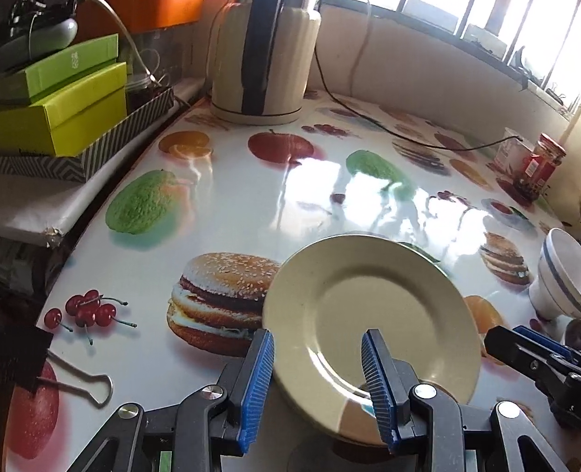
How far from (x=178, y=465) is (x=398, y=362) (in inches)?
2.95

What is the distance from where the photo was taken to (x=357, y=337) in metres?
0.16

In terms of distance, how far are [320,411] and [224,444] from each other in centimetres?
7.4

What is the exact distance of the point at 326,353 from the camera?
5.97 inches

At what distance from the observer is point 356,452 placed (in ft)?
0.43

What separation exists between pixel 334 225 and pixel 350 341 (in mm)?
125

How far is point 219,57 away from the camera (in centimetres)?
33.1

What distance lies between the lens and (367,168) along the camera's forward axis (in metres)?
0.34

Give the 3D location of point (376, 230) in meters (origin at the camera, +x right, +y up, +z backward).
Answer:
(0.082, 0.006, -0.266)

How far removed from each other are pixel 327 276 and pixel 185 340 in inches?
4.07

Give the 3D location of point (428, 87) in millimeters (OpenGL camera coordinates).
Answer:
(295, 340, -522)

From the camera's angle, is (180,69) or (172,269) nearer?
(172,269)

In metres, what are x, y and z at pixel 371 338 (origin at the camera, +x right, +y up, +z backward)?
(0.031, -0.039, -0.101)

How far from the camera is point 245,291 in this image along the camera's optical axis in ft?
0.66

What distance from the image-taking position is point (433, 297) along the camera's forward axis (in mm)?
185

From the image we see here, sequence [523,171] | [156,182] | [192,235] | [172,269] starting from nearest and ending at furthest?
[172,269]
[192,235]
[156,182]
[523,171]

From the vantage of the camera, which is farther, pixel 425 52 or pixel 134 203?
pixel 425 52

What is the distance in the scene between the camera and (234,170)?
0.976ft

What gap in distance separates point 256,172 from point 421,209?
0.19 m

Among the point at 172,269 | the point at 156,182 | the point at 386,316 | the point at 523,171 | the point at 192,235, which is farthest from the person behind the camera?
the point at 523,171

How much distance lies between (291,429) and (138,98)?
46.1 centimetres

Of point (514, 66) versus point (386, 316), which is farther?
point (514, 66)

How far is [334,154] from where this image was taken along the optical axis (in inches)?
13.93
